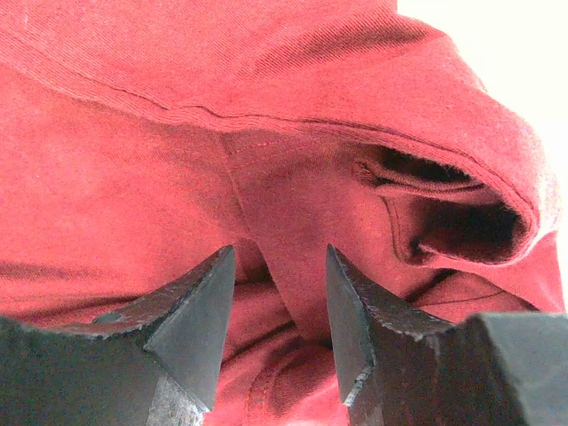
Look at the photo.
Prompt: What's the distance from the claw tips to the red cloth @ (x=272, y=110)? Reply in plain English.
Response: The red cloth @ (x=272, y=110) is located 75 millimeters from the end effector's fingertips.

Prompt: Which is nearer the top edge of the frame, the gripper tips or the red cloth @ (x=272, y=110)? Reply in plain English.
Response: The red cloth @ (x=272, y=110) is closer to the top edge than the gripper tips.

